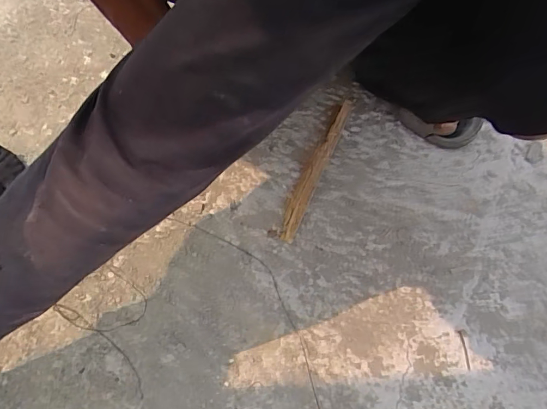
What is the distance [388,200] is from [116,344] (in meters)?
0.347

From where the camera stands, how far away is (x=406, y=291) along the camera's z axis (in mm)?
451

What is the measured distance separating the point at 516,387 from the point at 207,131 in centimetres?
38.2

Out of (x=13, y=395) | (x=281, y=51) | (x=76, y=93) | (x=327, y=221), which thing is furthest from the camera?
(x=76, y=93)

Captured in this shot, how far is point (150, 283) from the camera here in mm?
441

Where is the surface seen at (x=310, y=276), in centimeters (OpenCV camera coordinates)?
(4.0, 7.8, 45.4)

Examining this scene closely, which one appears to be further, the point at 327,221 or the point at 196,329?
the point at 327,221

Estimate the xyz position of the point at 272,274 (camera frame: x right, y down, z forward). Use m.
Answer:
(-0.001, 0.076, 0.453)

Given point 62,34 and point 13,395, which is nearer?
point 13,395

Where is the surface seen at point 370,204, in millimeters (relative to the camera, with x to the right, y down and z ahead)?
(120, 0, 518)

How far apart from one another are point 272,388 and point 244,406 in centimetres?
3.0

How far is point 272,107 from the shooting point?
227 mm

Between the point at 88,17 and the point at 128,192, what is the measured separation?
2.005ft

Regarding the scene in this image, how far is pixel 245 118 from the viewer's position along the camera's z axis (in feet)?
0.744

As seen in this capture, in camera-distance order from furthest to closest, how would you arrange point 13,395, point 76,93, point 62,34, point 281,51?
1. point 62,34
2. point 76,93
3. point 13,395
4. point 281,51

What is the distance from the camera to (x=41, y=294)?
24.8cm

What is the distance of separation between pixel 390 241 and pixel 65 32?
603 mm

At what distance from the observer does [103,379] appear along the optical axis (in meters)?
0.383

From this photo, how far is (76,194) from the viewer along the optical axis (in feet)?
0.765

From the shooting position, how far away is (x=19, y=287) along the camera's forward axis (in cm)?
24.5

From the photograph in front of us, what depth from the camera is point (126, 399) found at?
1.229ft

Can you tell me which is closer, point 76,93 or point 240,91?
point 240,91
